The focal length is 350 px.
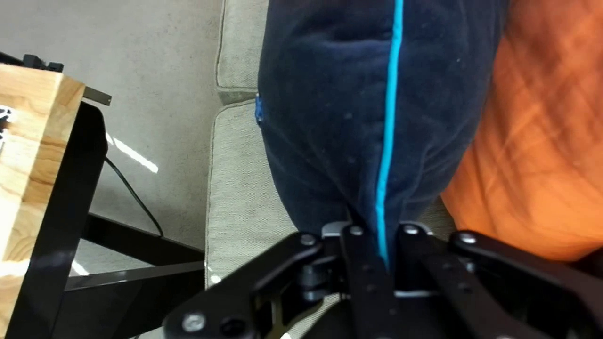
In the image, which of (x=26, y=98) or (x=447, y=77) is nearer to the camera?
(x=447, y=77)

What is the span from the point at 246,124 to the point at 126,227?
62.8 centimetres

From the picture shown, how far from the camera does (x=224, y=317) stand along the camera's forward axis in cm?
8.6

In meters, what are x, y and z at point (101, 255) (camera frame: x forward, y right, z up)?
(1.033, -0.606, -0.251)

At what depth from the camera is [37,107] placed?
1.170 feet

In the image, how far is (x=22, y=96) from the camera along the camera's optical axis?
0.362 metres

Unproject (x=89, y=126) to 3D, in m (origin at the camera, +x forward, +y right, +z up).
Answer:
(0.401, -0.248, 0.053)

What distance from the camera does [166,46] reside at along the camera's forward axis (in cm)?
115.5

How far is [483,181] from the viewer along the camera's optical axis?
336 millimetres

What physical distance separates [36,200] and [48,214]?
23mm

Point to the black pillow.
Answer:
[335, 127]

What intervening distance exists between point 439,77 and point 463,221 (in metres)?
0.278

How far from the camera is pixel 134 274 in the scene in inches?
22.50

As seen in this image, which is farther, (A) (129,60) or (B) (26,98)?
(A) (129,60)

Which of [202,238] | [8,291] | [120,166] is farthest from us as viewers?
[120,166]

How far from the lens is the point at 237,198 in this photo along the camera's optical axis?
1.953 feet

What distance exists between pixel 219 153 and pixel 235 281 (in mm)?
543

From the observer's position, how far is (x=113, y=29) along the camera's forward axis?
1225 millimetres
